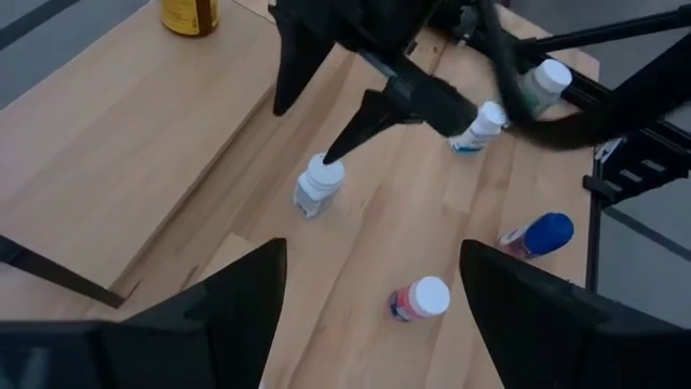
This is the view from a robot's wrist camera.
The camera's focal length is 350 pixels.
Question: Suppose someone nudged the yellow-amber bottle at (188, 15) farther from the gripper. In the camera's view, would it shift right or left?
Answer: left

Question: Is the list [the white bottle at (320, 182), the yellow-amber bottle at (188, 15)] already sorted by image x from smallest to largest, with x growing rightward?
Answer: no

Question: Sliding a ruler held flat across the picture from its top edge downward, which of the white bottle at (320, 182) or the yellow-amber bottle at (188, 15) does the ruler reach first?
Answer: the yellow-amber bottle

